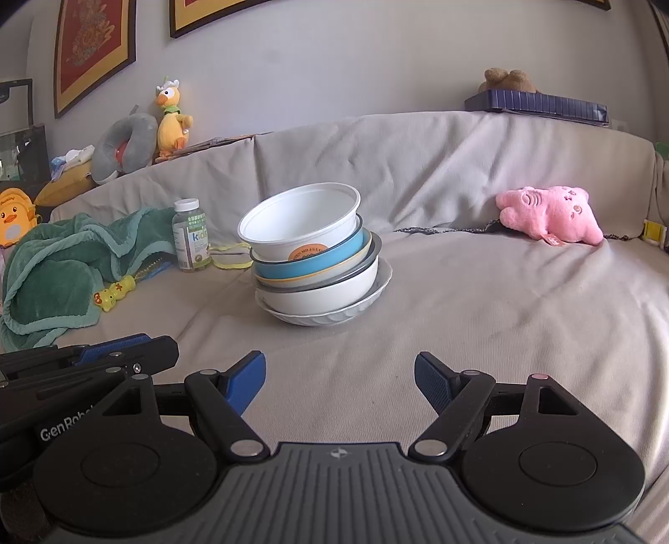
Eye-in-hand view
How much more remote from the camera is the surface at column 168, row 181 than the surface at column 425, row 471?
A) 280 inches B) 61 inches C) 131 inches D) 29 inches
Answer:
D) 29 inches
How much more remote from the camera is the surface at column 252, row 190 than the surface at column 505, row 373?
A) 4 inches B) 9 inches C) 41 inches D) 19 inches
Answer:
D) 19 inches
How much more remote from the camera is the surface at column 321, row 32 than the surface at column 585, row 207?
A) 10 inches B) 20 inches
Answer:
A) 10 inches
For the log: distance between the surface at column 252, row 190 and the surface at column 168, row 181?
A) 23 inches B) 5 inches C) 3 inches D) 11 inches
Answer:
D) 11 inches
Any idea how far the surface at column 384, row 108 is from the surface at column 585, row 207?
A) 24 inches B) 12 inches
Answer:
A) 24 inches
Could you estimate how far the surface at column 384, row 108 is from the camera?
A) 21 inches B) 14 inches C) 32 inches
Answer:
C) 32 inches
dist the surface at column 505, row 373 to the surface at column 425, row 471?
A) 87 inches B) 42 inches C) 21 inches D) 10 inches
Answer:
D) 10 inches
